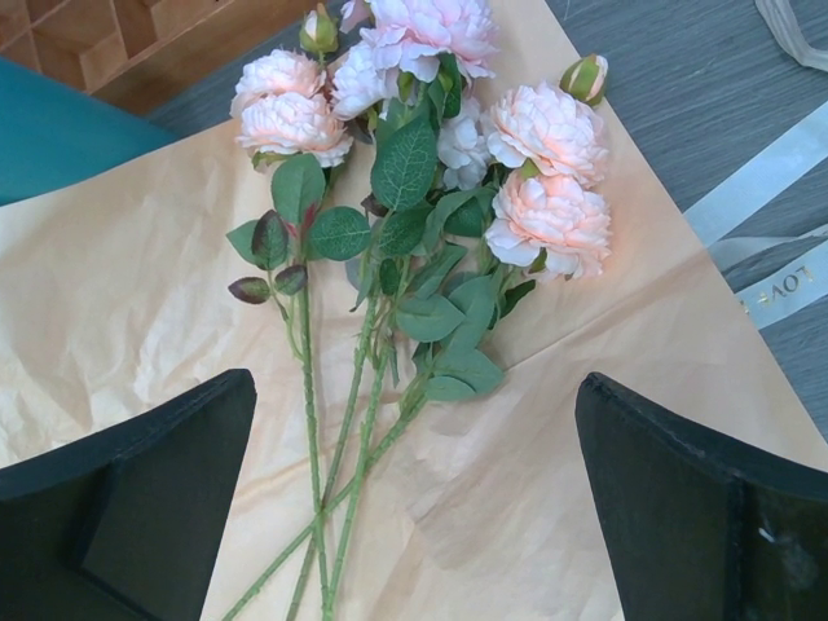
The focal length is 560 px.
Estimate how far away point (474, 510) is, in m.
0.32
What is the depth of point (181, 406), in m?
0.12
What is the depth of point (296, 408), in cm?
40.1
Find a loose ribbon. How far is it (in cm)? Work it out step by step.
Location: (826, 142)
Edge pixels: (783, 136), (808, 169)
Apparent span = sqrt((808 - 783)**2 + (169 - 136)**2) = 41 px
Actual span ~ 2.3 cm
Depth = focal length * actual span / apparent span = 560 * 2.3 / 41 = 31.4 cm
